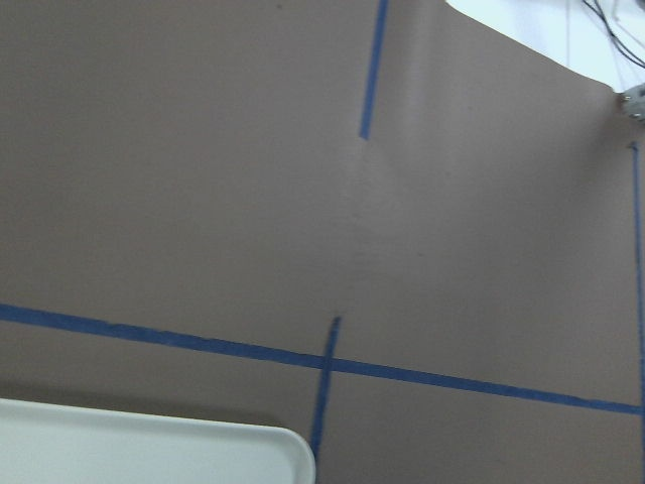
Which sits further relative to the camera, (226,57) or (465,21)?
(465,21)

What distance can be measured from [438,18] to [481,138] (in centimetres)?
13.9

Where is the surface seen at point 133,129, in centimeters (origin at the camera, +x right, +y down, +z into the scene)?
(-13.7, -8.3, 33.9)

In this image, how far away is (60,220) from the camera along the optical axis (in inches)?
12.16

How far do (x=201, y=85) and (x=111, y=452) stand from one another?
270 mm

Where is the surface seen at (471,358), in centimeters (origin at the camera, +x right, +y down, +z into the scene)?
(15.1, 11.6, 47.7)

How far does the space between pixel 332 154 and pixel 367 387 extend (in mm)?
215

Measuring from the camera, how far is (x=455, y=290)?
1.584 ft

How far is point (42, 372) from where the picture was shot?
29.7cm

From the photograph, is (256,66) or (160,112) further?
(256,66)

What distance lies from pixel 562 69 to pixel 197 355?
577mm

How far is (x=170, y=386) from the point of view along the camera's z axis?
342 mm

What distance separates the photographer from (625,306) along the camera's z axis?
587 millimetres

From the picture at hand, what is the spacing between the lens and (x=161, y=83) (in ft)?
1.157

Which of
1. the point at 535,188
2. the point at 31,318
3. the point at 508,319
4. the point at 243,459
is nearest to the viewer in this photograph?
the point at 31,318

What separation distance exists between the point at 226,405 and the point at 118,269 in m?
0.133

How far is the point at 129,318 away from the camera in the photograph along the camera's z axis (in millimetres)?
327

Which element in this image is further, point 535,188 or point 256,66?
point 535,188

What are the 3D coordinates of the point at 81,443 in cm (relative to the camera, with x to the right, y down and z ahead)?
(-14.8, 12.2, 28.7)

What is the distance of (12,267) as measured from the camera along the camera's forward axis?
0.957 ft

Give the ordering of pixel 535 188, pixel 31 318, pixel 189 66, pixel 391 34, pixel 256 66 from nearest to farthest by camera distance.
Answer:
1. pixel 31 318
2. pixel 189 66
3. pixel 256 66
4. pixel 391 34
5. pixel 535 188

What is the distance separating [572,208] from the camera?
56.6 cm

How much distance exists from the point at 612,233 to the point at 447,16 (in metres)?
0.337
